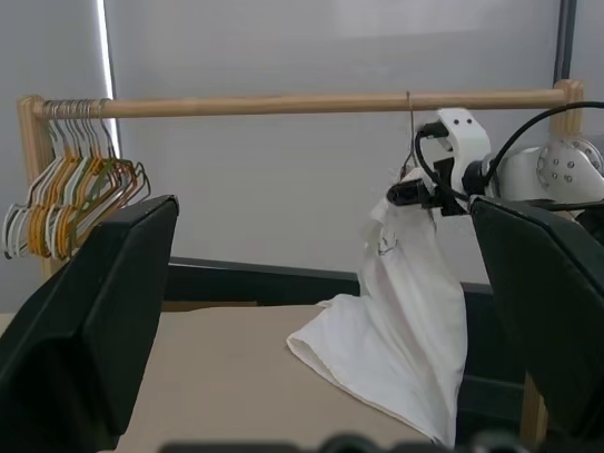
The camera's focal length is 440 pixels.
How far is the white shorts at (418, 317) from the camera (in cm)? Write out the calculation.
Real span ≈ 18.3 cm
Endpoints: (363, 401), (451, 269)
Span in the image = sqrt((451 - 363)^2 + (401 - 269)^2) = 159 px
Distance from the camera = focal length * real span / span in the image = 440 * 18.3 / 159 = 50.6 cm
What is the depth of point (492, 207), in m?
0.096
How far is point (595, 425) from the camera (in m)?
0.065
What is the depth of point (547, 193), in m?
0.355
